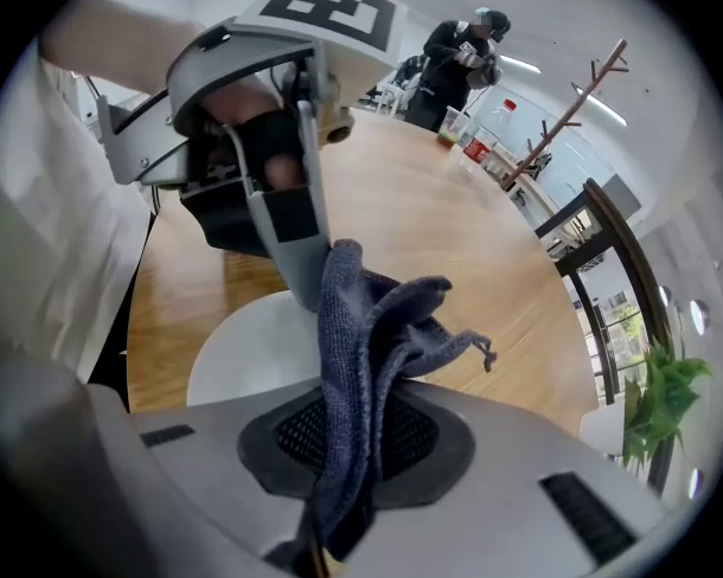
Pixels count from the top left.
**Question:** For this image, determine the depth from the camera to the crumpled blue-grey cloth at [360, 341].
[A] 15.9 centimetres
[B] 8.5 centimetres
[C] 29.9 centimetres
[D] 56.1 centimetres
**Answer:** [B] 8.5 centimetres

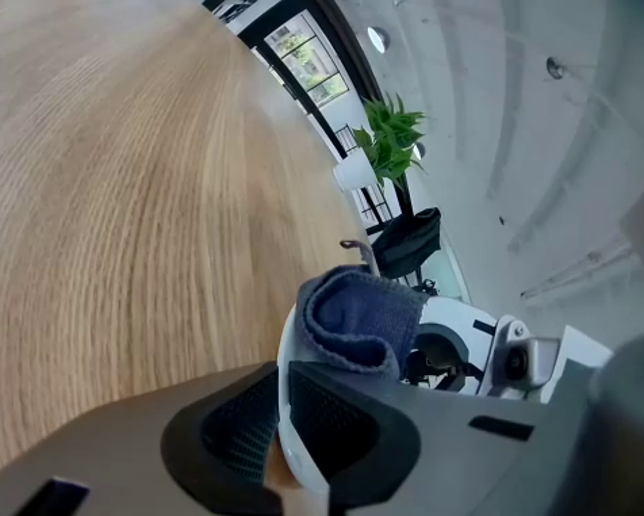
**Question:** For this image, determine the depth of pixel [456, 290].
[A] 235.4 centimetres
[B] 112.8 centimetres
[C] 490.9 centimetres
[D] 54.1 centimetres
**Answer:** [C] 490.9 centimetres

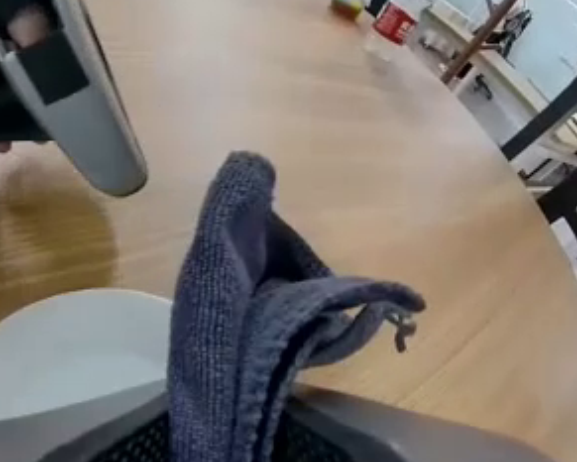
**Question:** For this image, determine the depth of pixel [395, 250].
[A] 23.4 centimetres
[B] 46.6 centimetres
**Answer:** [A] 23.4 centimetres

